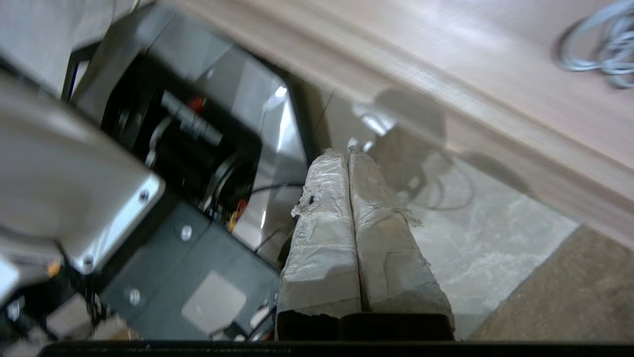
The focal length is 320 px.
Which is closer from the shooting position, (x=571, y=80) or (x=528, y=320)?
(x=571, y=80)

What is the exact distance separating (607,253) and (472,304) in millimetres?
266

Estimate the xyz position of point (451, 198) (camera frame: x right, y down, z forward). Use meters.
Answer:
(0.281, 0.037, 0.679)

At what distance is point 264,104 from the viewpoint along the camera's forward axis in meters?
0.490

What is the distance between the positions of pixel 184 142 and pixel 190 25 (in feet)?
0.635

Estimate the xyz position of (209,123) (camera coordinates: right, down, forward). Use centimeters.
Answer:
(-18.4, -9.6, 53.4)

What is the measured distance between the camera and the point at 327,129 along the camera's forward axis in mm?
720

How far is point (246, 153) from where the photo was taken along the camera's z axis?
1.746 ft

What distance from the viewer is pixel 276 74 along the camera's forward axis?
1.548 ft

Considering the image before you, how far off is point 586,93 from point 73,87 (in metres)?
0.828

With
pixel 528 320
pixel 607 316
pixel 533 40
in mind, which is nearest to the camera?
pixel 533 40

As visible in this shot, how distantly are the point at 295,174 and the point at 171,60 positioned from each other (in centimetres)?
27.1

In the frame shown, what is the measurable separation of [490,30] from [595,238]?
49.2 cm

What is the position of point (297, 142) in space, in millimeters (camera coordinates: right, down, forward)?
(-33, -61, 504)

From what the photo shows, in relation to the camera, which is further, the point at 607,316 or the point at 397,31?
the point at 607,316

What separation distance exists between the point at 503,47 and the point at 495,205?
39.0 cm

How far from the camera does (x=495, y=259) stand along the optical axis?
677 mm

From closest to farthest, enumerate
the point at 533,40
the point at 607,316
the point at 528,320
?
the point at 533,40
the point at 607,316
the point at 528,320

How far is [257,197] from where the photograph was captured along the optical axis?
53.9 centimetres

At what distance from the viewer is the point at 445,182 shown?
67.3 cm

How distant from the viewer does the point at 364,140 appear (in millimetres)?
701

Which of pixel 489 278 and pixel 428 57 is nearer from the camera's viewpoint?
pixel 428 57

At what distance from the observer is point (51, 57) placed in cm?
80.9
